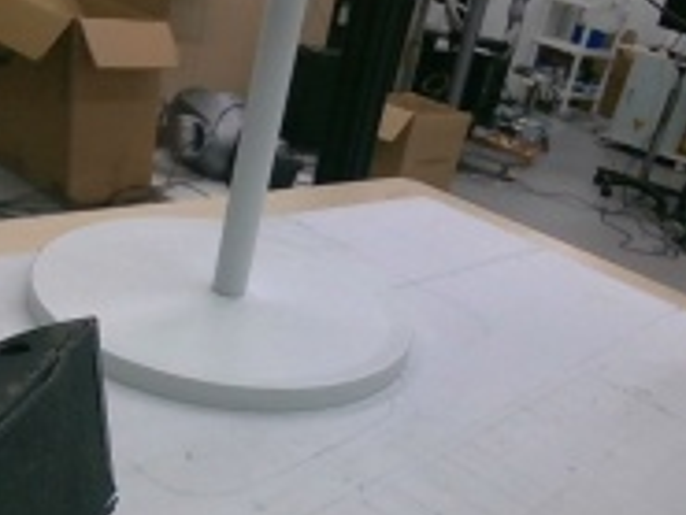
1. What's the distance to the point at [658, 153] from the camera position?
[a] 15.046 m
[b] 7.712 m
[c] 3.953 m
c
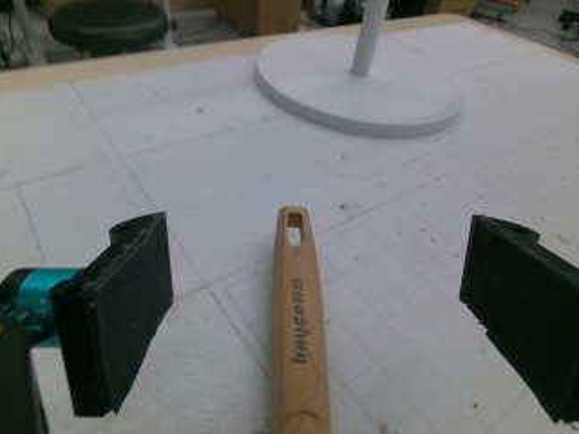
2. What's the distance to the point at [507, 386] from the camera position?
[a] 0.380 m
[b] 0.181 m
b
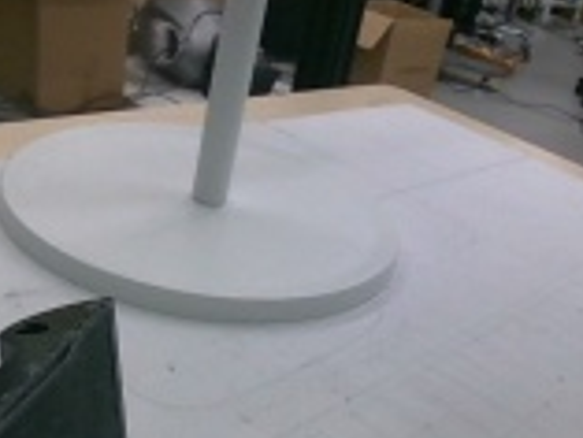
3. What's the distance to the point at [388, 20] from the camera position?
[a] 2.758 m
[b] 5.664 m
a
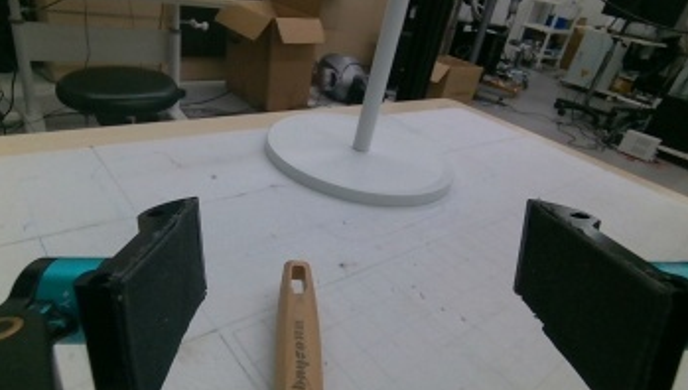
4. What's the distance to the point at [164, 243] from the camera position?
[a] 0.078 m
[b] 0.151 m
a
